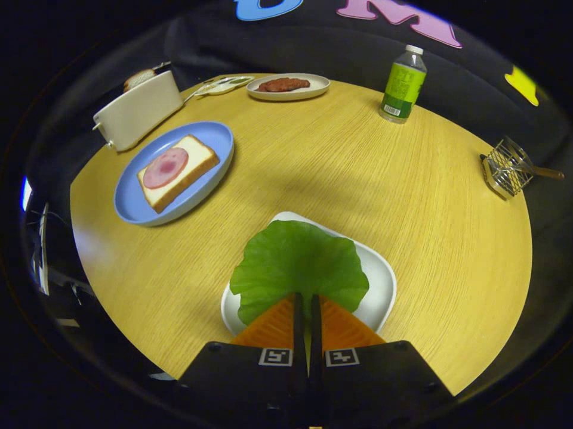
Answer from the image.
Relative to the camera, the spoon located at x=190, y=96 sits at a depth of 44.9 cm.
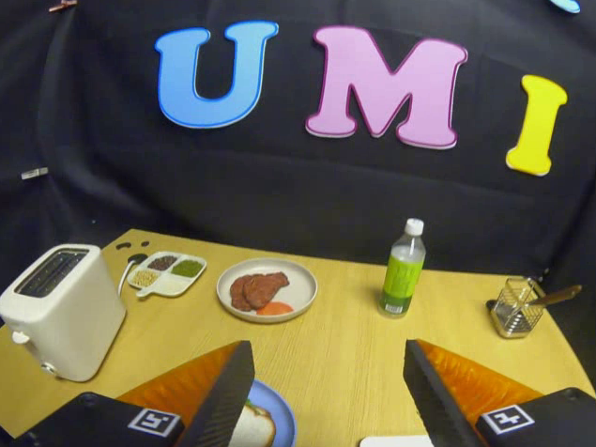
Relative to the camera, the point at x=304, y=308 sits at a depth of 53.3 cm.
